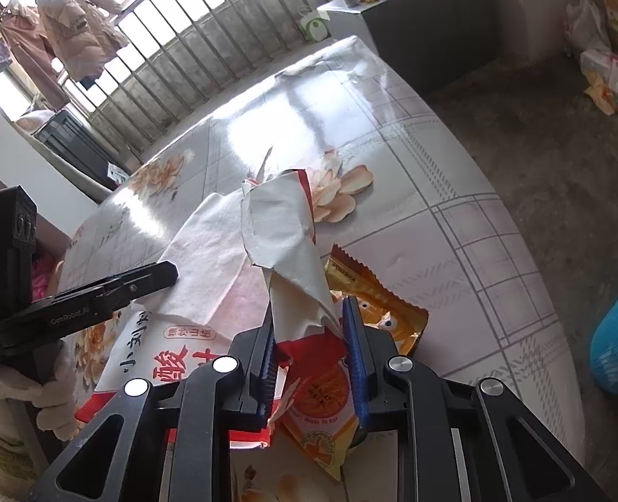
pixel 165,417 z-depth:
0.066 m
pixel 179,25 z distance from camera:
1.549 m
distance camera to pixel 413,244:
0.179 m
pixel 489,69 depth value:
0.863 m
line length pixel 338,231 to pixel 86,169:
1.738 m
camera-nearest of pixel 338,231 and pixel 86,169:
pixel 338,231
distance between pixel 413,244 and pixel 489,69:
1.173 m
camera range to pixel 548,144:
0.620 m
